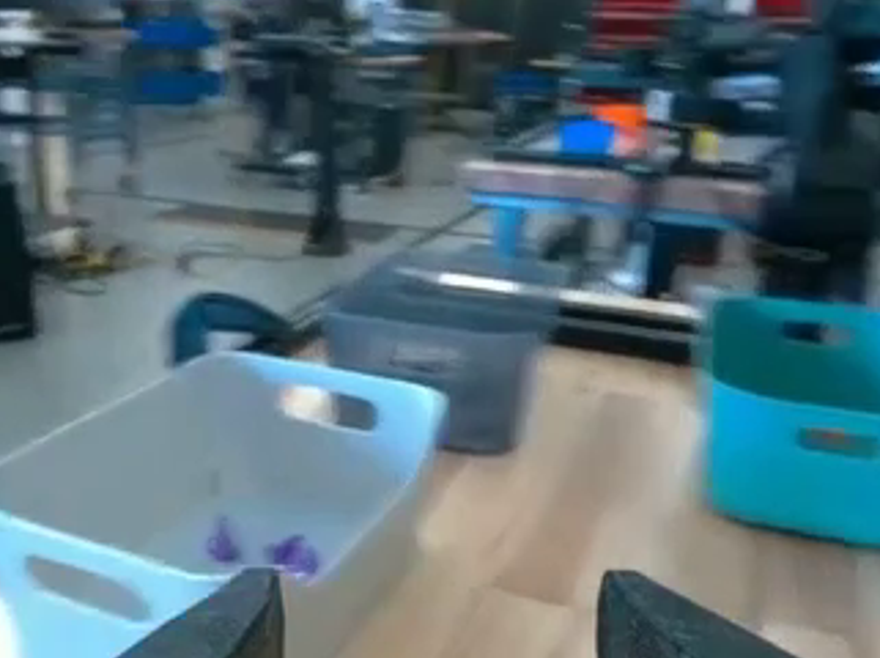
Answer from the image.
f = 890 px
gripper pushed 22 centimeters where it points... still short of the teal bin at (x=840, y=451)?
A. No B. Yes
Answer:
B
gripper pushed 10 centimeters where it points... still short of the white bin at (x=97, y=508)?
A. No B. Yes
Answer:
B
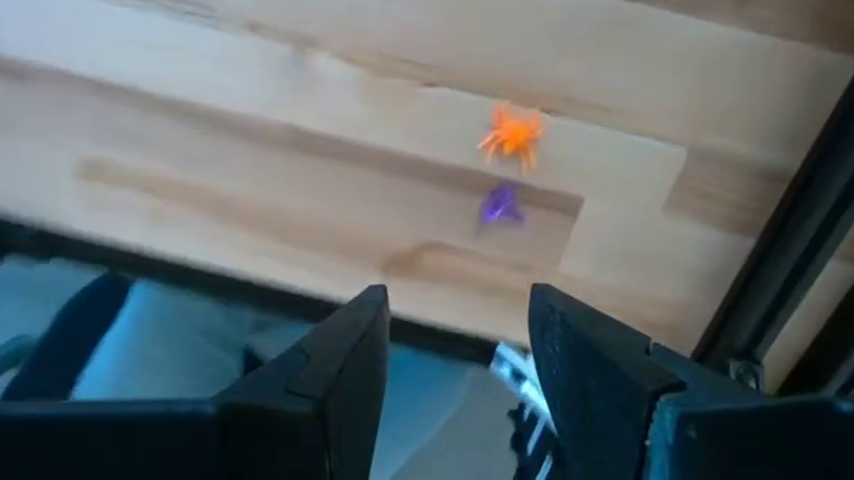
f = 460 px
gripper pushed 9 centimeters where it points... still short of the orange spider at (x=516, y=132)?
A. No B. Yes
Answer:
B
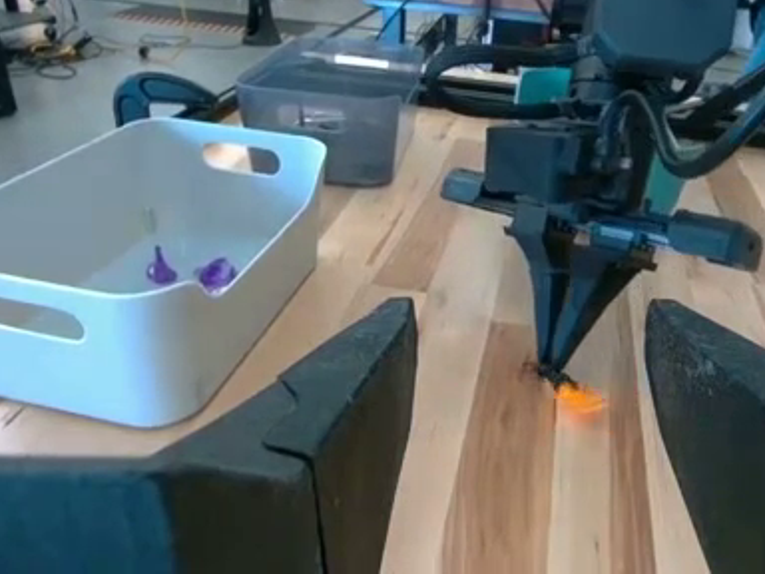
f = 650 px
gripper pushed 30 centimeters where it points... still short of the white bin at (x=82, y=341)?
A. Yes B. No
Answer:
B
